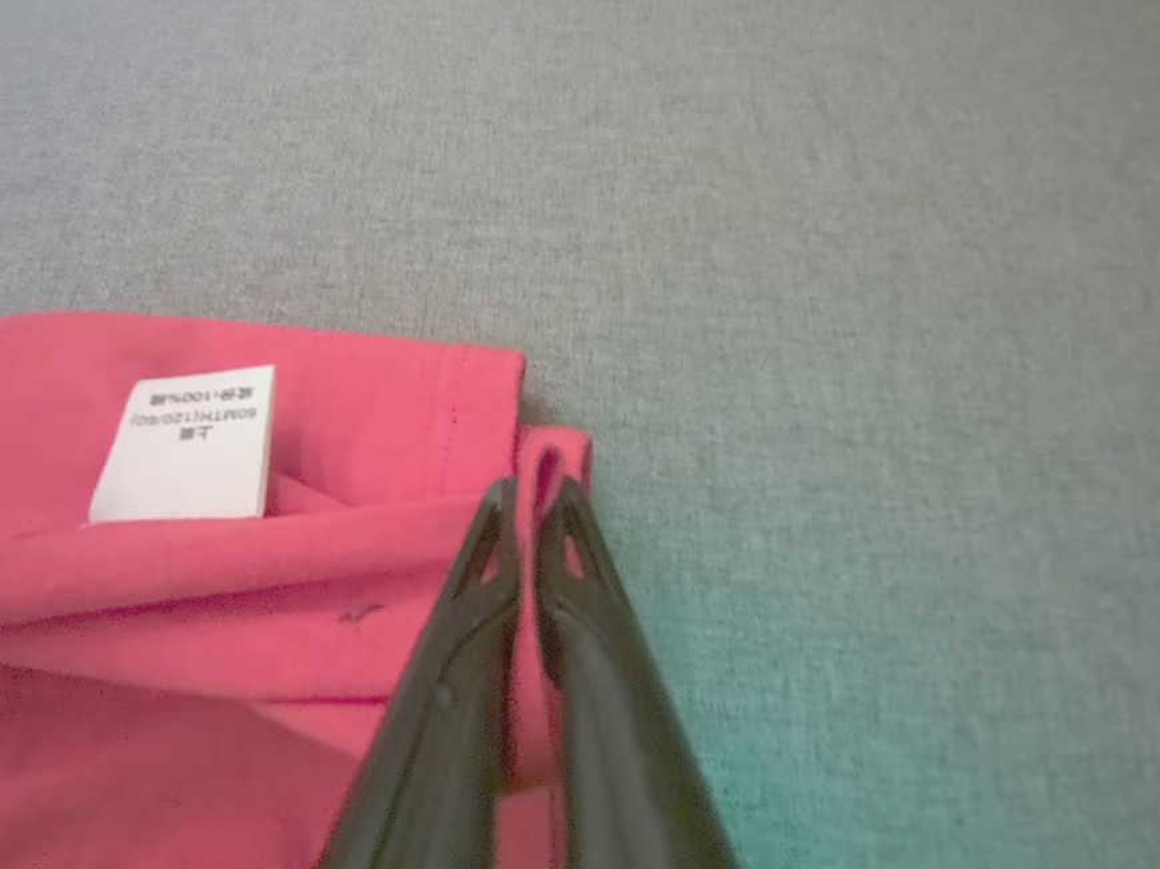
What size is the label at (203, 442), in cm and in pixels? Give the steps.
True span ~ 2.8 cm
Endpoints: (113, 445), (270, 441)
Span in the image = sqrt((270 - 113)**2 + (445 - 441)**2) = 157 px
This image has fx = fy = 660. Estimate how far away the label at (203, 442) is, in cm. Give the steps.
Distance from the camera = focal length * true span / span in the image = 660 * 2.8 / 157 = 11.8 cm
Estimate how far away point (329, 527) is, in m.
0.102
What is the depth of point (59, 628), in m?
0.105
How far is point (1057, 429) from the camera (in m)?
0.149
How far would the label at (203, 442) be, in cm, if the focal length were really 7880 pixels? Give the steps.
Distance from the camera = focal length * true span / span in the image = 7880 * 2.8 / 157 = 140.5 cm
